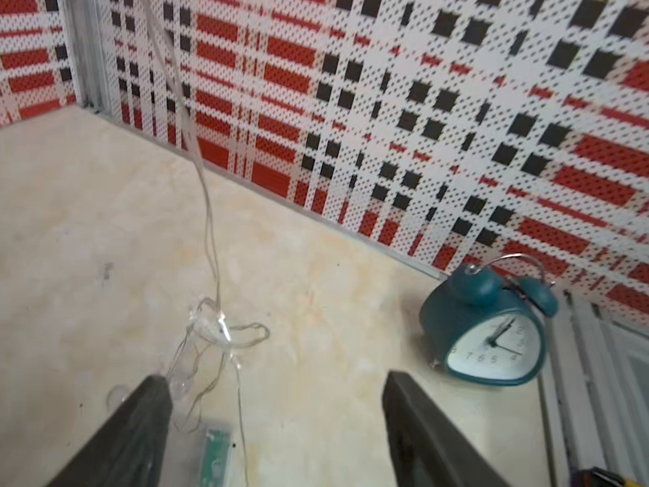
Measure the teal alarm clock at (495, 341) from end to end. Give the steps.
Actual size: about 10.6 cm
Opposite edges: (478, 265), (505, 385)
Size in pixels = sqrt((505 - 478)^2 + (385 - 265)^2) = 123 px
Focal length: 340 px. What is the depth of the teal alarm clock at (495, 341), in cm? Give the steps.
Distance from the camera = focal length * actual size / size in pixels = 340 * 10.6 / 123 = 29.3 cm
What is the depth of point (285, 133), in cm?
49.9
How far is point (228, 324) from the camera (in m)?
0.309
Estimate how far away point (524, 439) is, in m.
0.276
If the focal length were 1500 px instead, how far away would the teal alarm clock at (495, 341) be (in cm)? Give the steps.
Distance from the camera = focal length * actual size / size in pixels = 1500 * 10.6 / 123 = 129.3 cm
